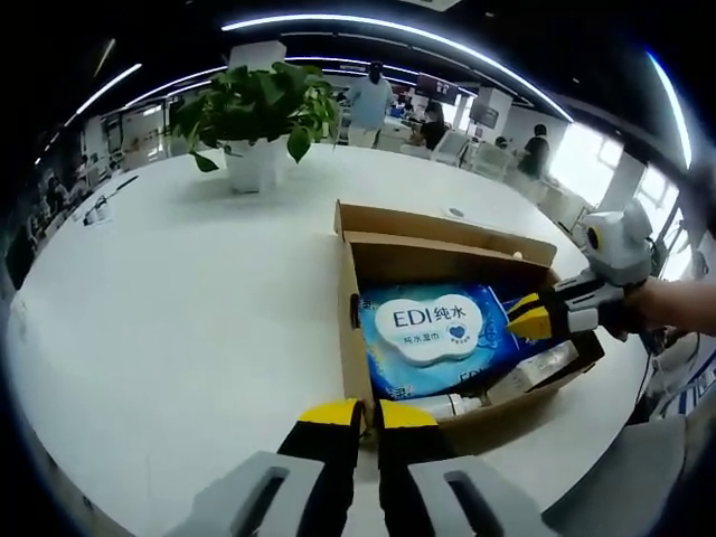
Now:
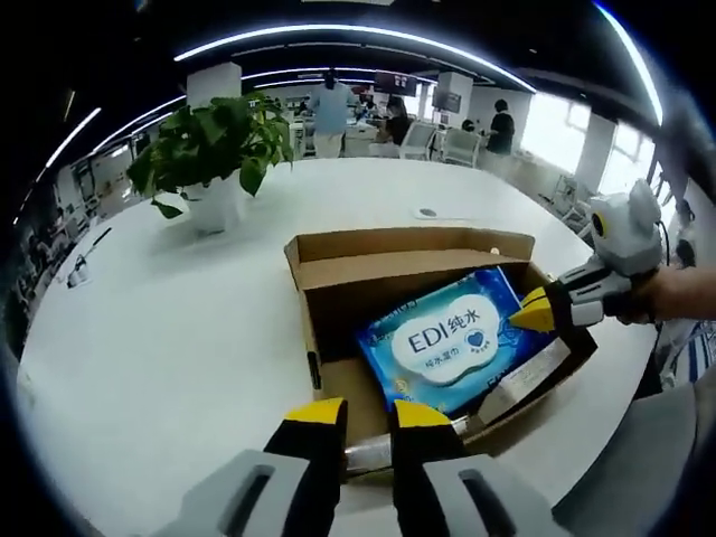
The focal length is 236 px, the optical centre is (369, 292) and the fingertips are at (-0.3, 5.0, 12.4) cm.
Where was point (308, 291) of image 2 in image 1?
[353, 244]
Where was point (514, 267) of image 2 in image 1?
[533, 271]
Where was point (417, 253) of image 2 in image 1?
[447, 243]
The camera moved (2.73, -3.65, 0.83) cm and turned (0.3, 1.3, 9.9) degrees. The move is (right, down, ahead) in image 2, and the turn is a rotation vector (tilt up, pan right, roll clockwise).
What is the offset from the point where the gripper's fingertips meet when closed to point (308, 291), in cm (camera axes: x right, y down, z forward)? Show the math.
Same point in image 1: (353, 244)
Lens distortion: small
Corrected for the turn = (353, 244) rotated by (-0.3, -1.3, -9.9) degrees = (340, 249)
Disparity in y = 249 - 291 = -42 px
Pixels from centre = 249 - 292 = -43 px
Depth = (focal length × move down - pixels from centre × move ahead) / disparity = (236 × (-3.65) - (-43) × 0.83) / (-42) = (-861.4 - (-35.69)) / (-42) = -825.71 / (-42) = 19.7 cm
Right of the camera = (x - centre x) × depth / focal length = (308 - 369) × 19.7 / 236 = -5.1 cm
Down from the camera = (y - centre y) × depth / focal length = (291 - 292) × 19.7 / 236 = -0.1 cm
Offset = (right, down, depth) - fingertips = (-5.1, -0.1, 19.7) - (-0.3, 5.0, 12.4) = (-4.8, -5.1, 7.3) cm
If I closed now, would that point be between the fingertips? no
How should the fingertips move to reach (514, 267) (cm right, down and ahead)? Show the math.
Same point in image 1: (533, 271)
Lens distortion: too large to triangulate
Depth by eye ≈ 26.5 cm
Right of the camera ≈ 18.8 cm
Down from the camera ≈ -3.2 cm
Offset = (right, down, depth) - fingertips = (18.8, -3.2, 26.5) - (-0.3, 5.0, 12.4) = (19.1, -8.2, 14.1) cm
If I closed now, would that point be between the fingertips? no
